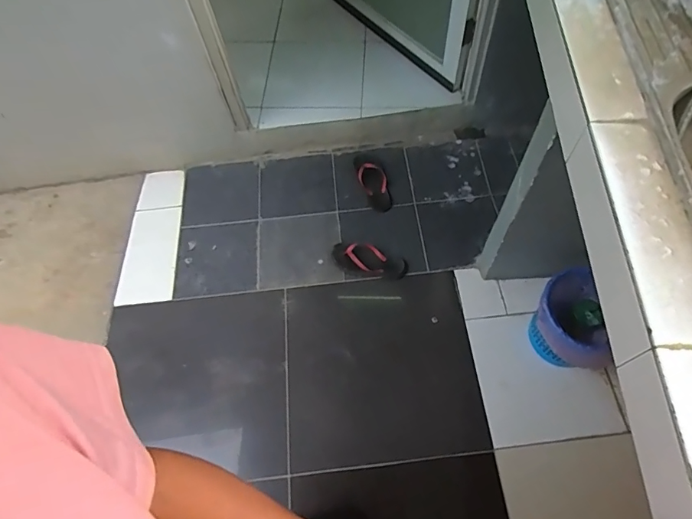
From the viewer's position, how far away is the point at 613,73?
2.597 feet

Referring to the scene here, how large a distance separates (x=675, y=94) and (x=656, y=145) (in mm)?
151

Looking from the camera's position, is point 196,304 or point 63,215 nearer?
point 196,304

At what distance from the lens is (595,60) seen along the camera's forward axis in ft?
2.672

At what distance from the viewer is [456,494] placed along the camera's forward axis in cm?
123.2

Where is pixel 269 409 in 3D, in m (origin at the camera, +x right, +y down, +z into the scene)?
(-0.232, 0.458, 1.371)

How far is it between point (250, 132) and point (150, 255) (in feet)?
1.973

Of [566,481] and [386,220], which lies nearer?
[566,481]

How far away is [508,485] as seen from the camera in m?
1.209

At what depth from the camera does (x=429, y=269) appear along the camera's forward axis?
61.10 inches

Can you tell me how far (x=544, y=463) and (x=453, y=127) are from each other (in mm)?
1272

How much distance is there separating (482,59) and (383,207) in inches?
24.64

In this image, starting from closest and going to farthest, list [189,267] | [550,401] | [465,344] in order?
[550,401] → [465,344] → [189,267]

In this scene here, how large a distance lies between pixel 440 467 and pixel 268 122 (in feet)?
4.476

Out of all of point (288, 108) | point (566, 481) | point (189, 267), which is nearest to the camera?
point (566, 481)

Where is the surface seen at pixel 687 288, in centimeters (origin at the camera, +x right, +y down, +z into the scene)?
(47.6, 4.1, 59.7)

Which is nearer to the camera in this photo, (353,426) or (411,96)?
(353,426)

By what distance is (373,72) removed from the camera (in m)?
1.790

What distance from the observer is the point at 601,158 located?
710mm

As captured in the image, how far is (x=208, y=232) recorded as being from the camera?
1.708 meters

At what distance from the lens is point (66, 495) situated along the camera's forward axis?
25.4cm

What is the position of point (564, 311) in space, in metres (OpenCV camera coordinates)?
(0.673, 0.159, 1.337)

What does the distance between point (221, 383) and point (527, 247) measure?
40.03 inches
